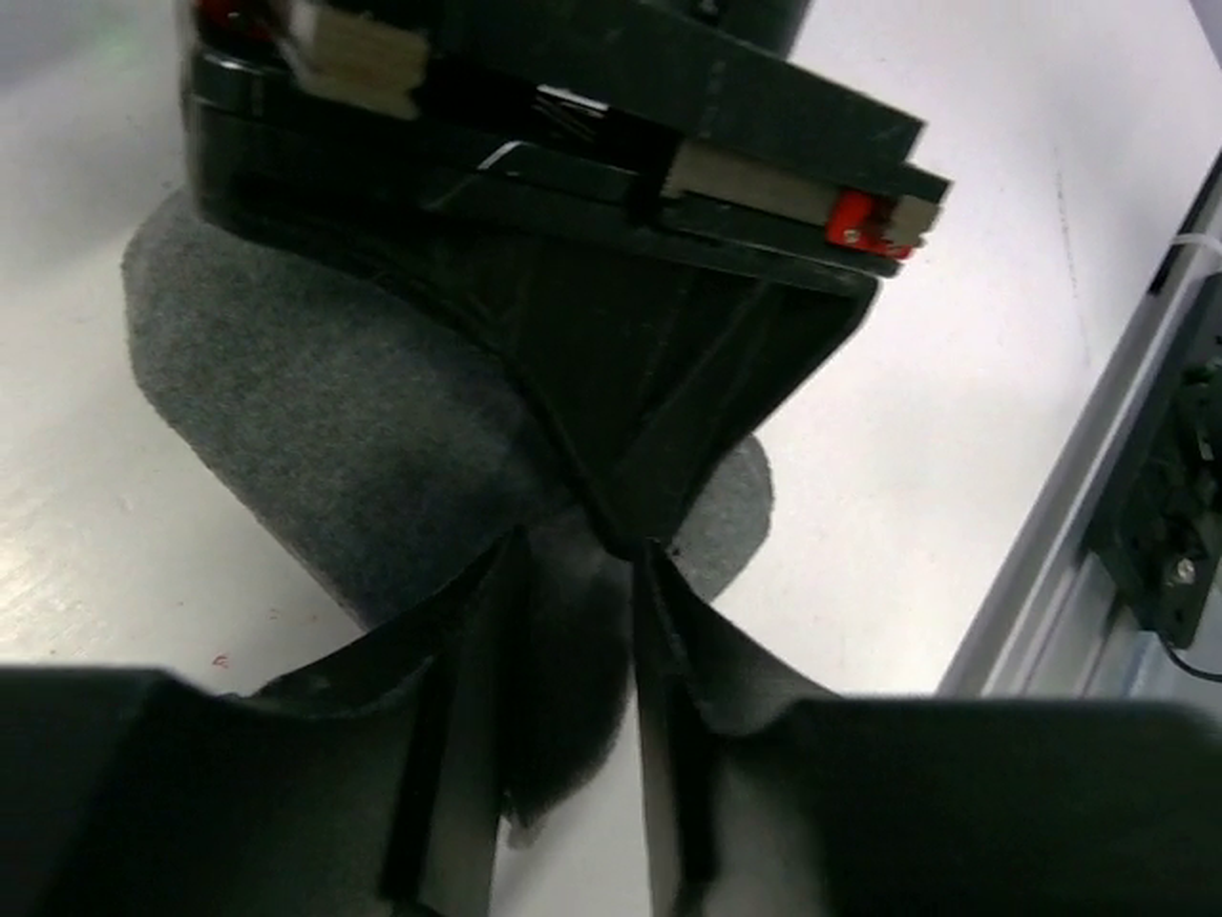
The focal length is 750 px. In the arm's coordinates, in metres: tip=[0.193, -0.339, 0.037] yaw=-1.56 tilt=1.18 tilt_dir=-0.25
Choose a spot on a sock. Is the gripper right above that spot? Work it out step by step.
Sock: at (344, 421)
Spot straight below the gripper: (560, 555)
Offset right in the picture ≈ -0.045 m
Offset up in the picture ≈ 0.022 m
Picture right, in the arm's axes = (cos(yaw), sin(yaw)) = (cos(-1.56), sin(-1.56)) = (0.011, -1.000)
Picture up, in the arm's axes = (-sin(yaw), cos(yaw)) = (1.000, 0.011)
Move = offset right × picture right + offset up × picture up = -0.045 × (0.011, -1.000) + 0.022 × (1.000, 0.011) = (0.022, 0.045) m
New position = tip + move = (0.193, -0.339) + (0.022, 0.045) = (0.215, -0.294) m
Distance to move = √(0.022² + 0.045²) = 0.050 m
Lined up (within 0.02 m)? 0.050 ≥ 0.02, so no
